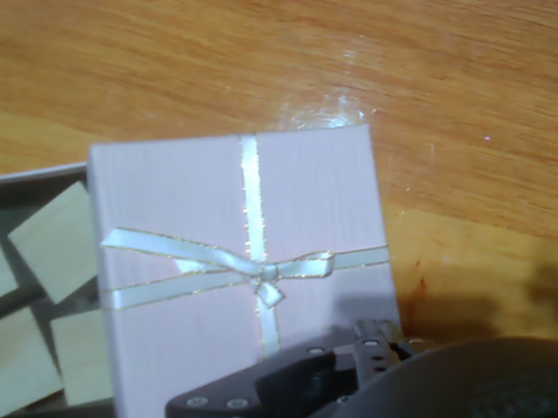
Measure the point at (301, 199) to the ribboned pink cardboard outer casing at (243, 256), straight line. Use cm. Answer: 4.4
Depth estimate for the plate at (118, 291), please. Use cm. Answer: not in view
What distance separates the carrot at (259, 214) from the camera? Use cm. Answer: no carrot visible
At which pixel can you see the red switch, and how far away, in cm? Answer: can't see any red switch
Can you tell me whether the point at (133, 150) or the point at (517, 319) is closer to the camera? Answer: point at (133, 150)
